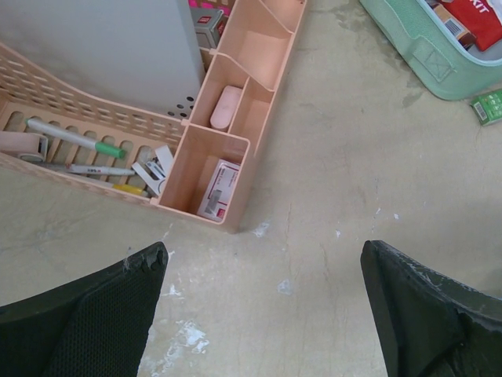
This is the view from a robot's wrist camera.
Sideways, where's the red first-aid pouch compared to the fingertips in metres? Return JSON. Count right as positive. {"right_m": 0.247}
Give me the side offset to the small green box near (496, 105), measured from the fingertips. In metres, please. Return JSON. Use signs: + is right. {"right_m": 0.260}
How much does the wrist need to advance for the fingertips to be even with the small green box in metres? Return JSON. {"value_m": 0.267}
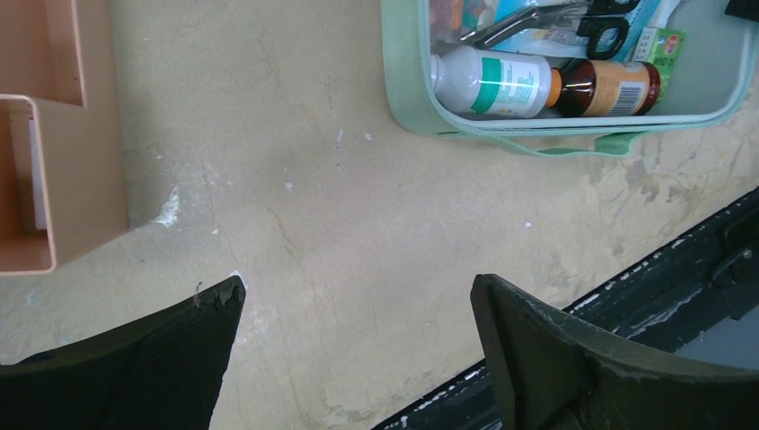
Sideways, where's the small green box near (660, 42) compared to the fingertips in metres? Return JSON. Positive means right. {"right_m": 0.224}
Give me the side offset to the brown bottle, measured from the fingertips. In metres, please. Return JSON. Count right as positive. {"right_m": 0.174}
How much does the wrist need to advance for the fingertips to be even with the brown bottle in metres? Return JSON. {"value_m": 0.179}
